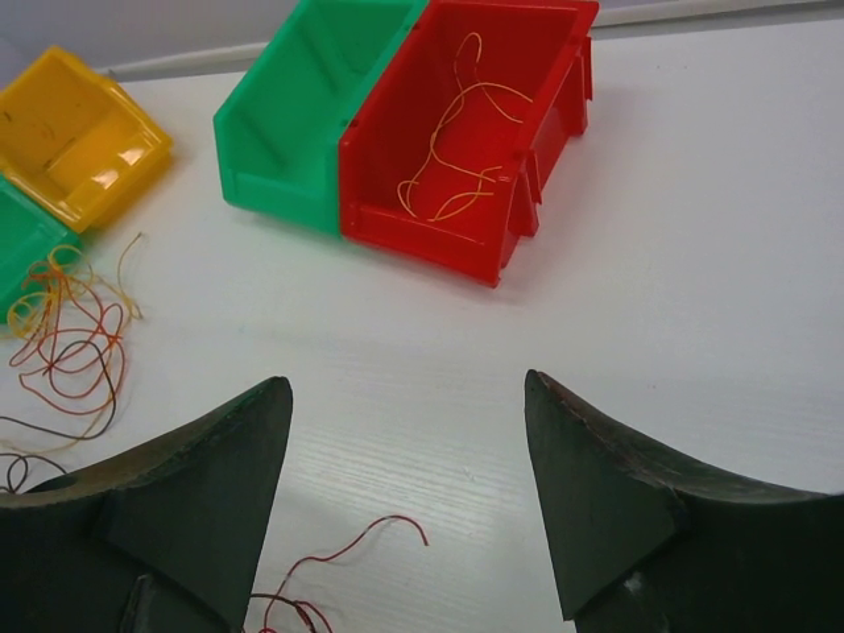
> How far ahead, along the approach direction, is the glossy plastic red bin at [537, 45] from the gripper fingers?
Looks like 0.282m.
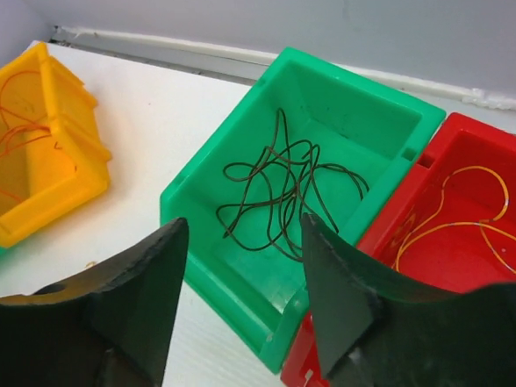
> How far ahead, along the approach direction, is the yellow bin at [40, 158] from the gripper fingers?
Looks like 0.200m.
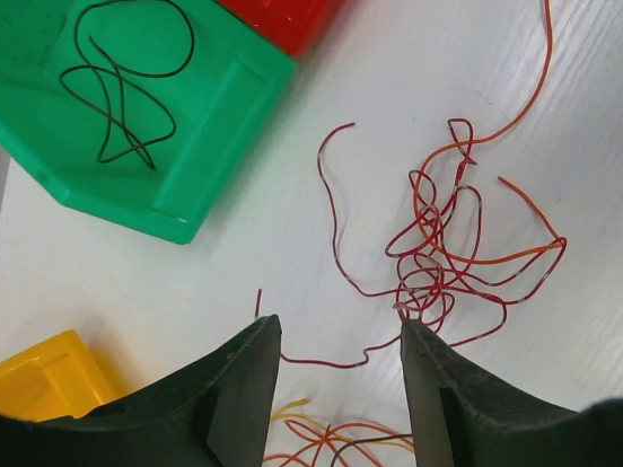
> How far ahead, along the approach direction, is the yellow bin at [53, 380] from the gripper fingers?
Looks like 0.048m.
